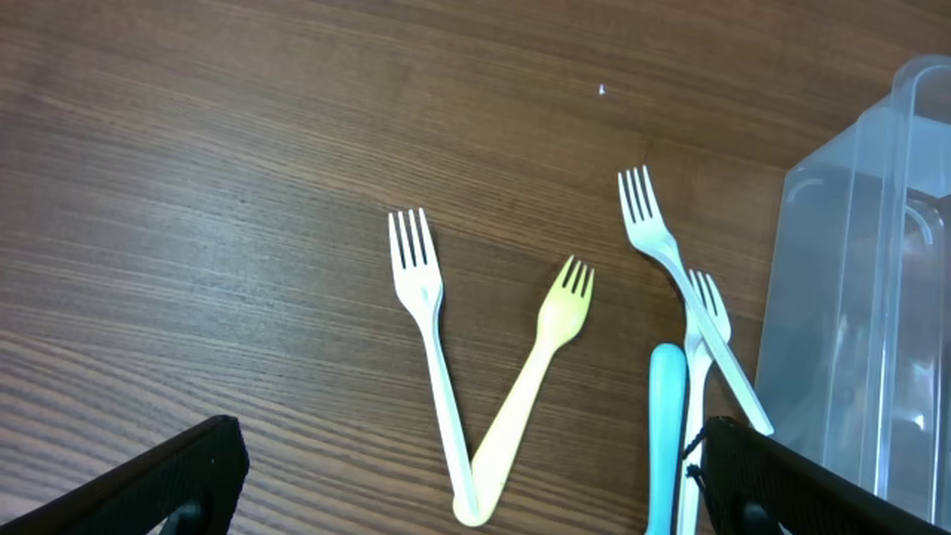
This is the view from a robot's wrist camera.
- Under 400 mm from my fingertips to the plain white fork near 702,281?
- Yes
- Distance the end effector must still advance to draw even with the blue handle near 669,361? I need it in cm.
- Estimated 15.6 cm.
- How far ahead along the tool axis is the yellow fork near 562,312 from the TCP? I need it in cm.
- About 16.6 cm along the axis.
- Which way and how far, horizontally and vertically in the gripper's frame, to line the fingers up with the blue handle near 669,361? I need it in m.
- The in-plane displacement from the gripper axis to the blue handle near 669,361 amounts to 0.112 m to the right and 0.099 m down.
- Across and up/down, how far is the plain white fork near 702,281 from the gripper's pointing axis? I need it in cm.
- In the gripper frame, pointing the fingers straight at the plain white fork near 702,281 calls for a shift of 14.0 cm to the right and 6.6 cm down.
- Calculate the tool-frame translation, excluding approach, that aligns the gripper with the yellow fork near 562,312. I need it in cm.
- In the gripper frame, pointing the fingers straight at the yellow fork near 562,312 calls for a shift of 5.0 cm to the right and 7.2 cm down.
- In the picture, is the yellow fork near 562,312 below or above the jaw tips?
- The yellow fork near 562,312 appears above the jaw tips in the picture.
